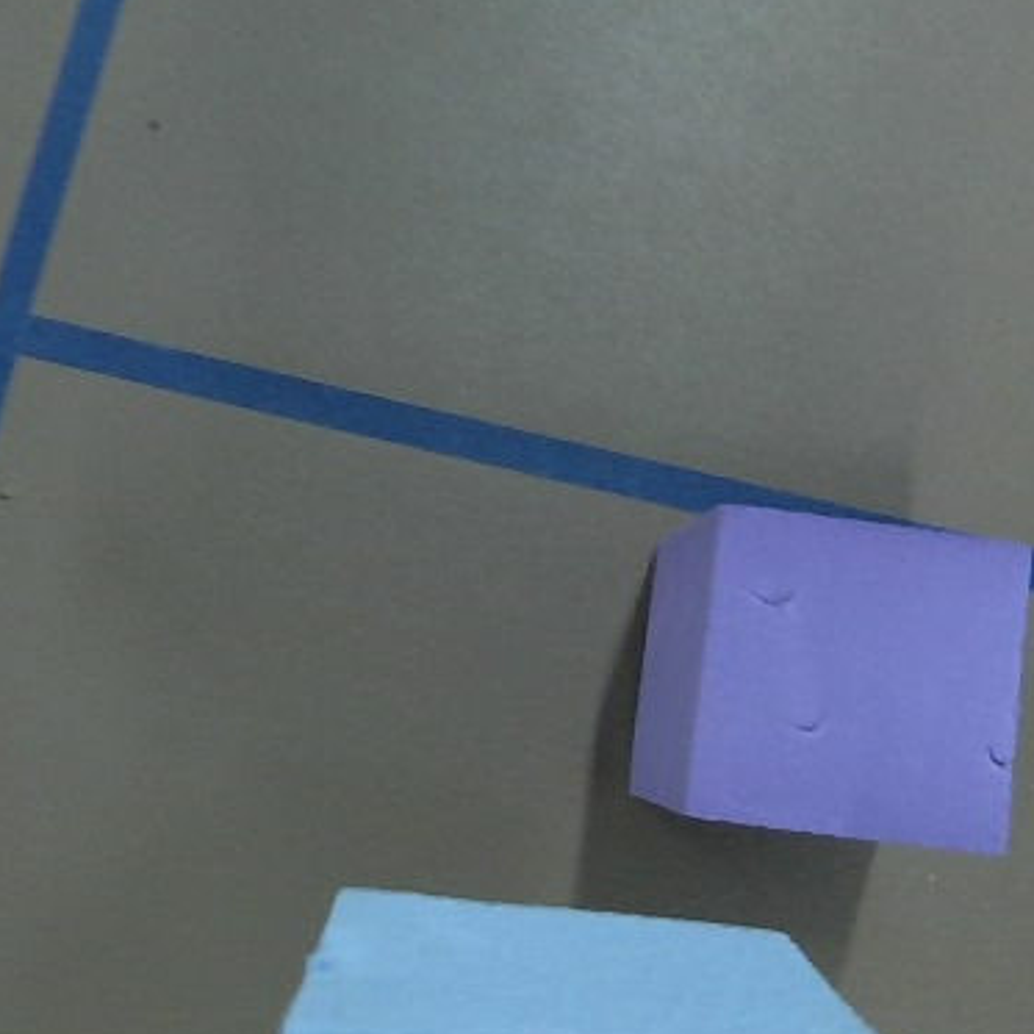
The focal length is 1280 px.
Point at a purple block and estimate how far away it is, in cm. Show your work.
Pixel: (833, 661)
Endpoints: (647, 654), (1019, 699)
Size in the image = sqrt((1019 - 647)^2 + (699 - 654)^2) = 375 px
Physical size ≈ 7.2 cm
Depth = focal length * physical size / size in the image = 1280 * 7.2 / 375 = 24.6 cm
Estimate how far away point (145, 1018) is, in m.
0.28
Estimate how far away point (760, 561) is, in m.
0.24
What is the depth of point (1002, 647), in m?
0.24
